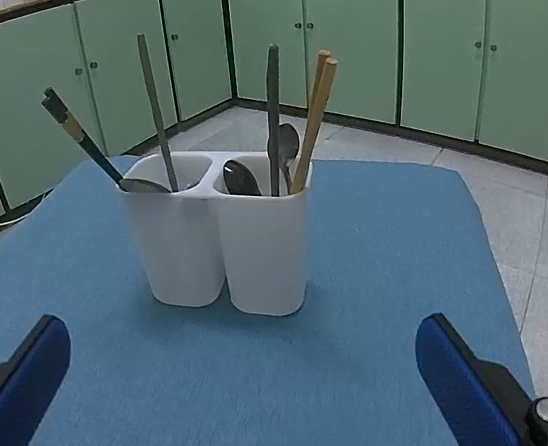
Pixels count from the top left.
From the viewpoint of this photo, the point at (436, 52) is 1568 millimetres away.
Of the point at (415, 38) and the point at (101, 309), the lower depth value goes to the point at (101, 309).
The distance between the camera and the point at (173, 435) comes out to 276 millimetres.
